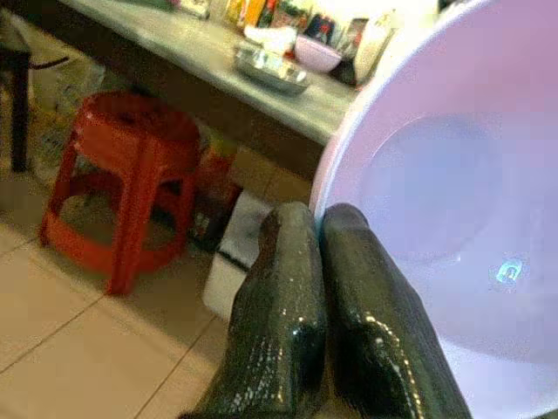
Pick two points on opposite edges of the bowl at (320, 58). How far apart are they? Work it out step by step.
True span ≈ 12.4 cm
Opposite edges: (295, 45), (335, 66)
Span in pixels = √((335 - 295)² + (66 - 45)²) = 45 px
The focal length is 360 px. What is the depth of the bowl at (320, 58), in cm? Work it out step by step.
Distance from the camera = focal length × true span / span in pixels = 360 × 12.4 / 45 = 99.2 cm
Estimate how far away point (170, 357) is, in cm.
91.3
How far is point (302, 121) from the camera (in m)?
0.524
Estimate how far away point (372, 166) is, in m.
0.126
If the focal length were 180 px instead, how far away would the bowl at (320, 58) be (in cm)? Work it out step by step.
Distance from the camera = focal length × true span / span in pixels = 180 × 12.4 / 45 = 49.6 cm
